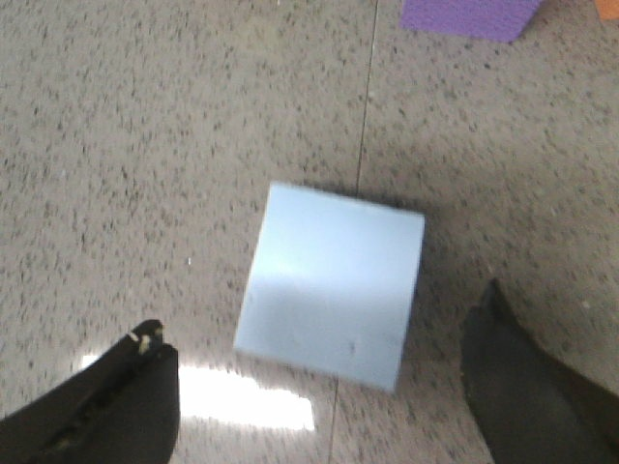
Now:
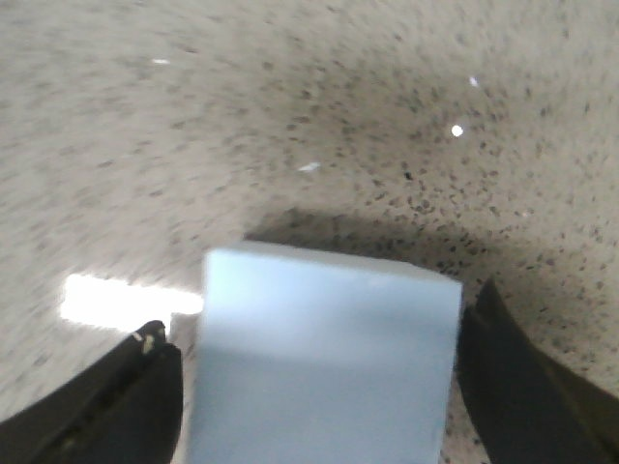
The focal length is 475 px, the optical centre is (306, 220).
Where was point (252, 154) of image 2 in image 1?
[20, 170]
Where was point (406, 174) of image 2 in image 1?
[123, 175]
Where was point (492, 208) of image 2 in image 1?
[183, 194]
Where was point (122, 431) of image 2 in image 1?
on the gripper
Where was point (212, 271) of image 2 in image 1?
moved
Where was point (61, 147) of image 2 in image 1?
out of view
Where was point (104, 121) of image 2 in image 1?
out of view
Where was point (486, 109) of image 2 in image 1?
[176, 129]
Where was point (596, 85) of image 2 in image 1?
[249, 107]
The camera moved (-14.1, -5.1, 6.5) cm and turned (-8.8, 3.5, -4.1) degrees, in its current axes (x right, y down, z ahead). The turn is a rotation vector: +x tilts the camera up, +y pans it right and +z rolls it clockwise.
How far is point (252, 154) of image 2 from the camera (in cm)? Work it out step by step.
Same point in image 1: (20, 170)
Lens distortion: small
Without the rotation = (20, 170) rotated by (8.8, -3.5, 4.1) degrees = (-24, 68)
Parallax in x = -24 - 252 = -276 px
Pixels from centre = -24 - 306 = -330 px
Depth = (focal length × move right - pixels from centre × move ahead) / parallax = (475 × (-14.1) - (-330) × 6.5) / (-276) = (-6697.5 - (-2145)) / (-276) = -4552.5 / (-276) = 16.5 cm
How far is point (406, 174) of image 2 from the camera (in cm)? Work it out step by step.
Same point in image 1: (123, 175)
Lens distortion: small
Without the rotation = (123, 175) rotated by (8.8, -3.5, 4.1) degrees = (89, 83)
Parallax in x = 89 - 406 = -317 px
Pixels from centre = 89 - 306 = -217 px
Depth = (focal length × move right - pixels from centre × move ahead) / parallax = (475 × (-14.1) - (-217) × 6.5) / (-317) = (-6697.5 - (-1410.5)) / (-317) = -5287 / (-317) = 16.7 cm
